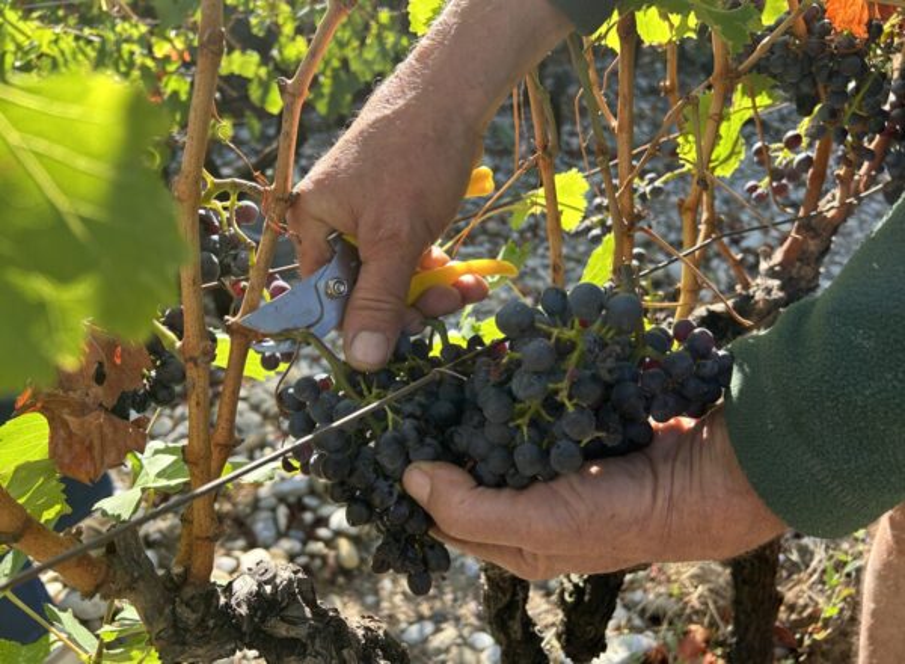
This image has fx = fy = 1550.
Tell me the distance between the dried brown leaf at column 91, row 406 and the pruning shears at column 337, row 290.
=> 15.0 cm
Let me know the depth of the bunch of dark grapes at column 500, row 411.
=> 76.3 cm
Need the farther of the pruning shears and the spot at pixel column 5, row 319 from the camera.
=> The pruning shears
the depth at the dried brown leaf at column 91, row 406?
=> 85.4 cm
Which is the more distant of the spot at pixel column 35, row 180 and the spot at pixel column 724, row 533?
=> The spot at pixel column 724, row 533
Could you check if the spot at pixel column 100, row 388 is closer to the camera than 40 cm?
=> No
